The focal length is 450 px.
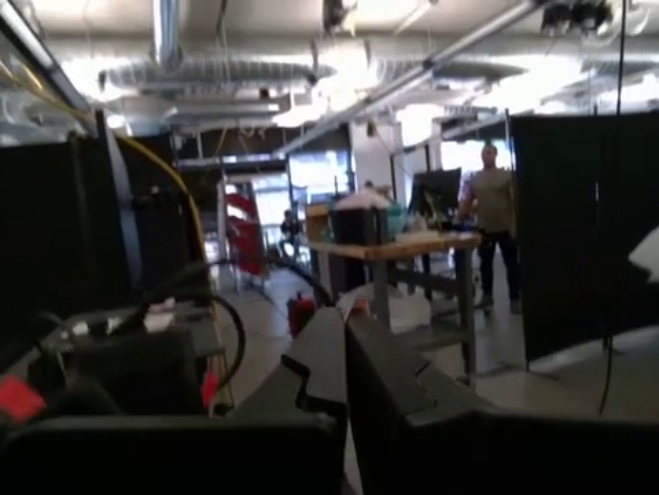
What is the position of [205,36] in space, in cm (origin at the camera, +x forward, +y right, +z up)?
(461.1, -131.8, 222.9)

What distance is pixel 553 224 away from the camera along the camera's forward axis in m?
3.181

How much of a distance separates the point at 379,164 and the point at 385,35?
1.624 m

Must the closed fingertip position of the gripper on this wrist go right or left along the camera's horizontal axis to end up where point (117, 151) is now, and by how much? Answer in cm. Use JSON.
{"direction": "left", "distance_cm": 47.7}

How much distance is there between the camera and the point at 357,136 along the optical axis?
5984mm

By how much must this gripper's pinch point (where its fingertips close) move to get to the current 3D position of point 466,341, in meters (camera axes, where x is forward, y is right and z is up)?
(2.848, 0.878, -0.592)

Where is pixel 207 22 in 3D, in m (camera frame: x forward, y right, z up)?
(4.399, -1.229, 2.264)

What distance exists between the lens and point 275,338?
4.193 metres

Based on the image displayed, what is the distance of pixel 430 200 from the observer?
3.764 meters

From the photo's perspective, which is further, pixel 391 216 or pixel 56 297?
pixel 391 216

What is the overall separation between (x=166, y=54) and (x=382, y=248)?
3.173m

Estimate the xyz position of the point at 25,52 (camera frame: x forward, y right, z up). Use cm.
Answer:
(267.3, -193.5, 123.8)

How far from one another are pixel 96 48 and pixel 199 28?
1049 millimetres

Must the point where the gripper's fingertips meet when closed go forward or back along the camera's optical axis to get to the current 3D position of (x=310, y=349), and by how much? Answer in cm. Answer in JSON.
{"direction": "back", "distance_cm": 3.0}

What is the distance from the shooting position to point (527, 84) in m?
5.636

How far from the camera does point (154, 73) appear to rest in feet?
15.323

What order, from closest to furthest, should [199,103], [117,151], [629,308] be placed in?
[117,151] < [629,308] < [199,103]

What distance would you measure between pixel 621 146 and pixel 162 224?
10.100 ft

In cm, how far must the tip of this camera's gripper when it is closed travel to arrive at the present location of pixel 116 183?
95.0

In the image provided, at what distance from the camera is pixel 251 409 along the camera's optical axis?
62 mm

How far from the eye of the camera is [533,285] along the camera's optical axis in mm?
3218

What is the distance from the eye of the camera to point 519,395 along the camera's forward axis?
2870mm

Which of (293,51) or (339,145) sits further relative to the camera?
(339,145)

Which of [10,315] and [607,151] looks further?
[607,151]

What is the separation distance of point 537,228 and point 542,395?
3.603 ft

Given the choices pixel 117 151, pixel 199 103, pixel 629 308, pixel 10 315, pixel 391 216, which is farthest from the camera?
pixel 199 103

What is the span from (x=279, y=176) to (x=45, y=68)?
338.4 cm
